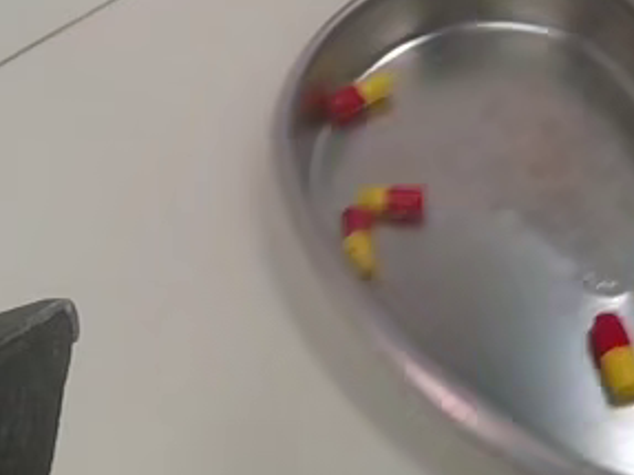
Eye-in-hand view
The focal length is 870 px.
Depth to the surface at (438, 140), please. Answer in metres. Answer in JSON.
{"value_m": 0.247}
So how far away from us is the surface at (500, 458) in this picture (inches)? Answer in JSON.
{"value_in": 6.9}
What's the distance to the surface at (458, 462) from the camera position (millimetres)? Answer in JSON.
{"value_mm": 190}
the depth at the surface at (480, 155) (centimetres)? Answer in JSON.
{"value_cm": 24.2}
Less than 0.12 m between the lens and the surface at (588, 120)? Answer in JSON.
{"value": false}
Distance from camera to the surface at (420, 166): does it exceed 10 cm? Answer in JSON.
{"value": true}
